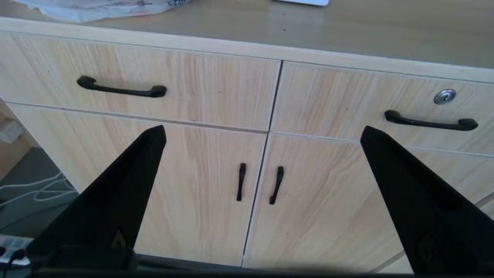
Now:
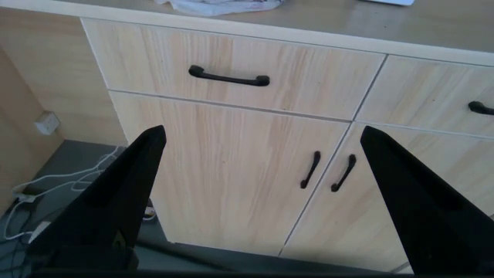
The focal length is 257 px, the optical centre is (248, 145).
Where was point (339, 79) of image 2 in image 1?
[239, 88]
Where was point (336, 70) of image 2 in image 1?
[233, 79]
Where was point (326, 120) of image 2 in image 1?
[240, 131]
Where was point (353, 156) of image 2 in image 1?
[281, 168]
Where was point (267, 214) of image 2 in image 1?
[214, 226]
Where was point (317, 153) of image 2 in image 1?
[243, 165]
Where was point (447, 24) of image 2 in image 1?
[357, 26]
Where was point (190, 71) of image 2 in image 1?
[79, 82]
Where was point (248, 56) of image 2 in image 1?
[135, 65]
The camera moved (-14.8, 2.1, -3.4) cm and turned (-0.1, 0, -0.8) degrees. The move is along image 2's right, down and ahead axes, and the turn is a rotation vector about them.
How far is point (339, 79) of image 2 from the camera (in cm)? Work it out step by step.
Match in image 1: (239, 88)
Lens distortion: small
Corrected for the turn = (239, 88) rotated by (0.1, 0, 0.8) degrees = (240, 87)
Parallax in x = 240 - 339 = -99 px
Pixels from centre = 240 - 248 = -8 px
Depth = (focal length · move right - pixels from centre · move ahead) / parallax = (257 · (-14.8) - (-8) · (-3.4)) / (-99) = (-3803.6 - 27.2) / (-99) = -3830.8 / (-99) = 38.7 cm
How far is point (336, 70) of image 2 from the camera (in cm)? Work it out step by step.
Match in image 1: (233, 79)
Lens distortion: small
Corrected for the turn = (233, 79) rotated by (0.1, 0, 0.8) degrees = (234, 78)
Parallax in x = 234 - 336 = -102 px
Pixels from centre = 234 - 248 = -14 px
Depth = (focal length · move right - pixels from centre · move ahead) / parallax = (257 · (-14.8) - (-14) · (-3.4)) / (-102) = (-3803.6 - 47.6) / (-102) = -3851.2 / (-102) = 37.8 cm
